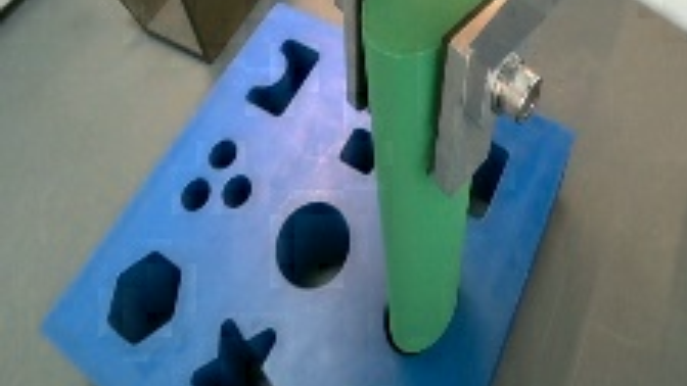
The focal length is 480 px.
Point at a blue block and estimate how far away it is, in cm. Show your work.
Location: (243, 332)
Edge pixels: (118, 220), (488, 384)
Apparent span = √((488 − 118)² + (384 − 220)²) = 405 px
True span ≈ 23.1 cm
Distance from the camera = focal length × true span ÷ apparent span = 480 × 23.1 ÷ 405 = 27.4 cm
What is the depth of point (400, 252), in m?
0.18
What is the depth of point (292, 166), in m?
0.30
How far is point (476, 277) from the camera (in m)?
0.26
